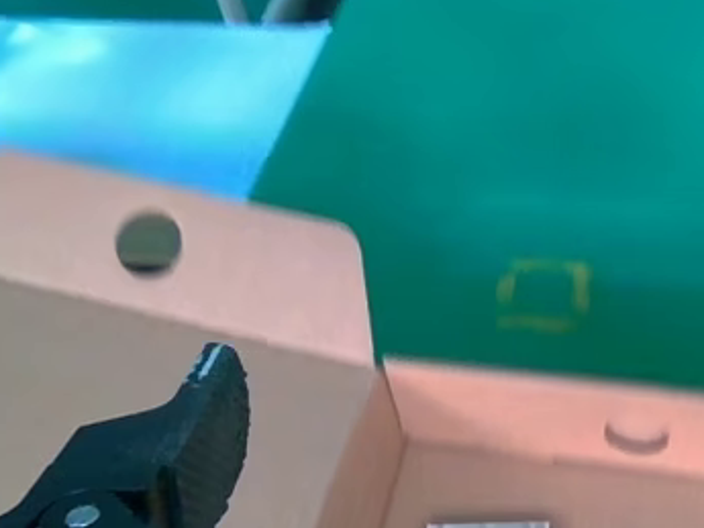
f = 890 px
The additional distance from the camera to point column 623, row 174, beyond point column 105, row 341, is 96mm.
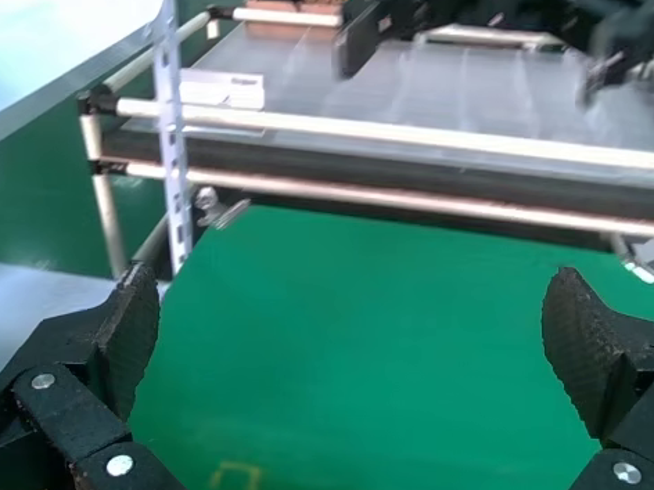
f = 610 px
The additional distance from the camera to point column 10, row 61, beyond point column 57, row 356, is 366mm.
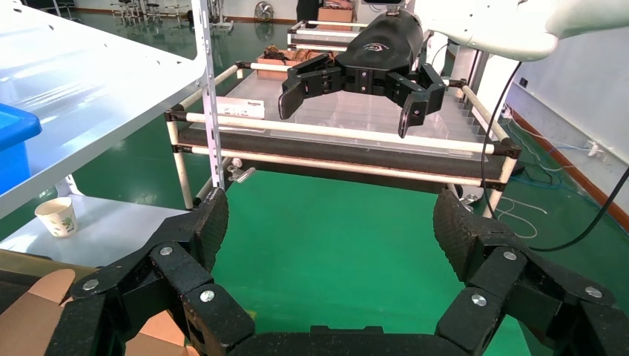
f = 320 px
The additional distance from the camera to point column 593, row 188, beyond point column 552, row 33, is 1663mm.
